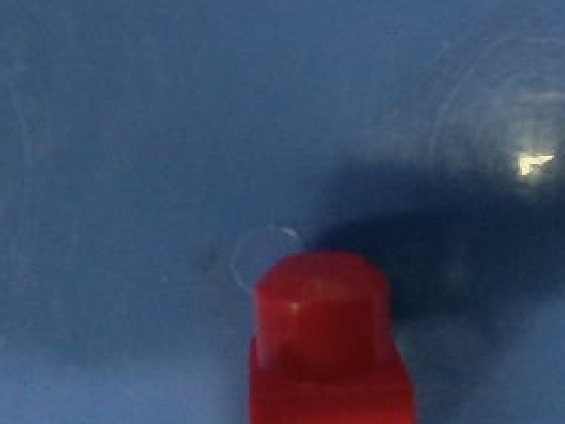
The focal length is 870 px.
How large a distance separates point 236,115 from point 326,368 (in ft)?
0.179

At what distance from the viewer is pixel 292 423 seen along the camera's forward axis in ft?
0.551

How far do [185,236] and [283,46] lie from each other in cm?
4.6

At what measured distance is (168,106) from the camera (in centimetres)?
18.2

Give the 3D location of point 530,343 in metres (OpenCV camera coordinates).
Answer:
(0.055, 0.029, 0.196)

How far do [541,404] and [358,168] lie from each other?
0.069m

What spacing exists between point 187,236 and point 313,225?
0.027 metres

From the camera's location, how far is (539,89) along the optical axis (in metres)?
0.183

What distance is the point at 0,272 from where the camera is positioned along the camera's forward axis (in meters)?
0.189

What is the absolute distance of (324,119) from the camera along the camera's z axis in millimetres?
183

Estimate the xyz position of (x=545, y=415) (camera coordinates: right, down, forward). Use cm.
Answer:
(5.9, 4.6, 20.1)

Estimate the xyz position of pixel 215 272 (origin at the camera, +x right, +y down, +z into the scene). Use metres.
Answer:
(-0.014, 0.013, 0.191)

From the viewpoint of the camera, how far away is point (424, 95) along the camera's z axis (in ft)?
0.598

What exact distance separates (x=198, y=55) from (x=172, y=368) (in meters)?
0.069

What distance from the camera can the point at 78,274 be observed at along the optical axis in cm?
19.0

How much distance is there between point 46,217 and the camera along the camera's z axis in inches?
7.34

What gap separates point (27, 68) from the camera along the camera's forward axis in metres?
0.179

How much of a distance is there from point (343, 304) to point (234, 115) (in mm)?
45
